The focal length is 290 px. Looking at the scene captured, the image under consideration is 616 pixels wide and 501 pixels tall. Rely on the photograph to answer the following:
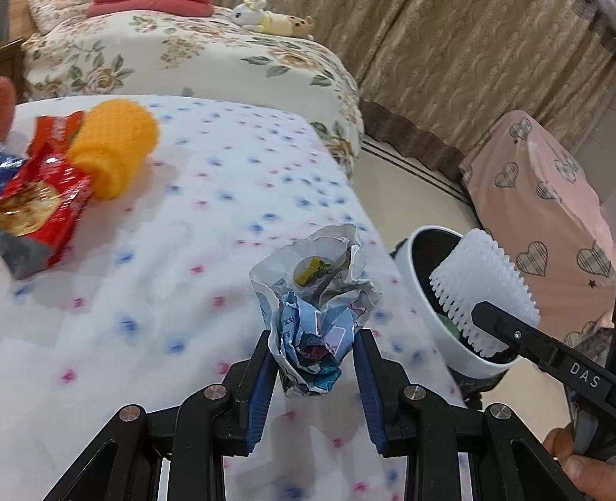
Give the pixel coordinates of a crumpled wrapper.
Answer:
(316,303)

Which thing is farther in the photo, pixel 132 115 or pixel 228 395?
pixel 132 115

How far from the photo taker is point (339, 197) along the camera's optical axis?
275 millimetres

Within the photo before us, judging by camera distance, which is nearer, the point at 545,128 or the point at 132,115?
the point at 132,115

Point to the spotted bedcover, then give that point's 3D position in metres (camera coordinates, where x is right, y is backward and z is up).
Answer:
(186,332), at (-0.063, -0.138, -0.042)

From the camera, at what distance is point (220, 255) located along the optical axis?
0.592ft

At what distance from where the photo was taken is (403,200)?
1478 mm

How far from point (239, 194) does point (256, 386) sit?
17.6 cm

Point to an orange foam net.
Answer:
(114, 147)

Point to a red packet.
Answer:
(39, 208)

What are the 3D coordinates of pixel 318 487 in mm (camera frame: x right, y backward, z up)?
(4, -105, -111)

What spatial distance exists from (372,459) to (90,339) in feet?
0.52

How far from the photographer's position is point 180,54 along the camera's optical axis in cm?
68.5

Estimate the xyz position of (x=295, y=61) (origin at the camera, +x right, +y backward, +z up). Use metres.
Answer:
(-0.040, -0.756, 0.572)

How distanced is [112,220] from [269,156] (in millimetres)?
167

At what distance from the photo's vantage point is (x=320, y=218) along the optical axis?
0.24m

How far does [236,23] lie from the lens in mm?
923

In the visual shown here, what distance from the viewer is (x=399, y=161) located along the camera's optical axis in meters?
1.87

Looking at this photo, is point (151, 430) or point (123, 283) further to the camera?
point (123, 283)

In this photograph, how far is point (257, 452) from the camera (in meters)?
0.11

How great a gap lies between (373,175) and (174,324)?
1517 mm
